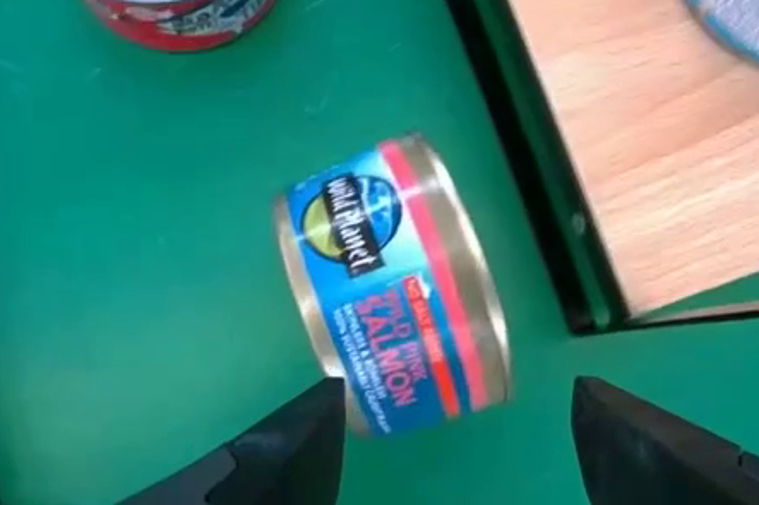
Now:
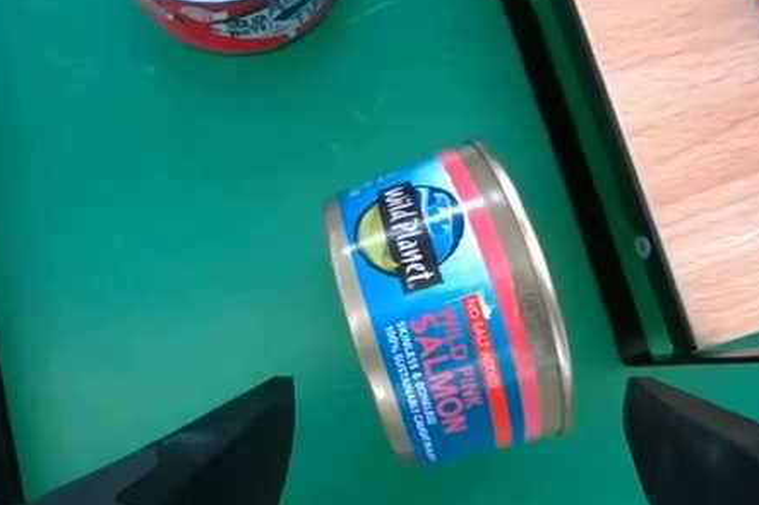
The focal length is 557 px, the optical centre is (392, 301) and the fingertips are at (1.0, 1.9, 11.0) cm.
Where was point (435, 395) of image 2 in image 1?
[383, 370]
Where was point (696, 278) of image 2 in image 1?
[629, 249]
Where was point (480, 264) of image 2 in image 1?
[418, 247]
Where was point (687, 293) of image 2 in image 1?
[622, 265]
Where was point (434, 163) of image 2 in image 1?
[374, 154]
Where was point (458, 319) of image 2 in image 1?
[400, 299]
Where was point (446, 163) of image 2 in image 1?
[385, 154]
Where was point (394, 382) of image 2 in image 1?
[345, 361]
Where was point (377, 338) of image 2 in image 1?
[326, 320]
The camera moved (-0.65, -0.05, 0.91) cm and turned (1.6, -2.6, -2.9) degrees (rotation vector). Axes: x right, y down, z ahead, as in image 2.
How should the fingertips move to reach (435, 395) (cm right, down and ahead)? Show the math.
Match in image 1: (383, 370)
Lens distortion: small
With the camera's turn undone = (383, 370) rotated by (-1.6, 2.6, 2.9) degrees = (404, 386)
Shift in x = 404 − 435 = -31 px
Pixels from centre = 404 − 392 = 12 px
Depth = (focal length × move right − pixels from centre × move ahead) ÷ shift = (557 × (-0.65) − 12 × 0.91) ÷ (-31) = (-362.05 − 10.92) ÷ (-31) = -372.97 ÷ (-31) = 12.0 cm
Right of the camera = (x − centre x) × depth ÷ focal length = (435 − 392) × 12.0 ÷ 557 = 0.9 cm
Down from the camera = (y − centre y) × depth ÷ focal length = (395 − 301) × 12.0 ÷ 557 = 2.0 cm
Offset = (right, down, depth) − fingertips = (0.9, 2.0, 12.0) − (1.0, 1.9, 11.0) = (-0.1, 0.1, 1.0) cm
Would the fingertips close on that exact spot? maybe
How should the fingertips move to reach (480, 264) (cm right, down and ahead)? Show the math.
Match in image 1: (418, 247)
Lens distortion: small
With the camera's turn undone = (418, 247) rotated by (-1.6, 2.6, 2.9) degrees = (446, 265)
Shift in x = 446 − 480 = -34 px
Pixels from centre = 446 − 392 = 54 px
Depth = (focal length × move right − pixels from centre × move ahead) ÷ shift = (557 × (-0.65) − 54 × 0.91) ÷ (-34) = (-362.05 − 49.14) ÷ (-34) = -411.19 ÷ (-34) = 12.1 cm
Right of the camera = (x − centre x) × depth ÷ focal length = (480 − 392) × 12.1 ÷ 557 = 1.9 cm
Down from the camera = (y − centre y) × depth ÷ focal length = (264 − 301) × 12.1 ÷ 557 = -0.8 cm
Offset = (right, down, depth) − fingertips = (1.9, -0.8, 12.1) − (1.0, 1.9, 11.0) = (0.9, -2.7, 1.1) cm
Would the fingertips close on that exact spot? no
